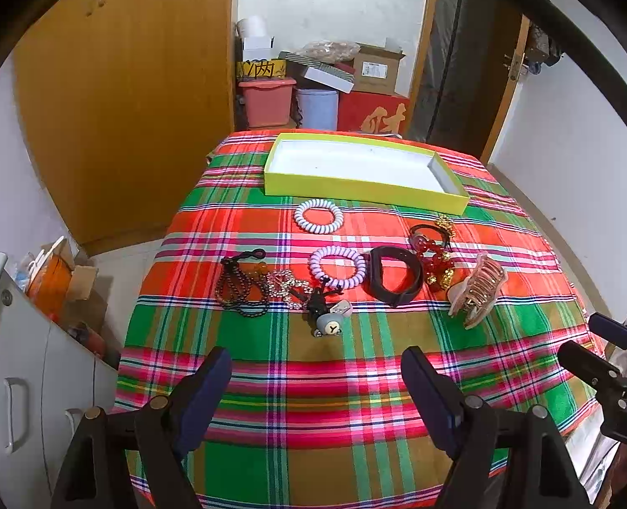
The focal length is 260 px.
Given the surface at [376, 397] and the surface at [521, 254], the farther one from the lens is the surface at [521, 254].
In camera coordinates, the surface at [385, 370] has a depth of 17.6 cm.
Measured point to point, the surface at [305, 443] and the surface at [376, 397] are 6.1 cm apart.
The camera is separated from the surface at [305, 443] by 13.6 cm.
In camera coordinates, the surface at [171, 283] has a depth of 21.9 cm.
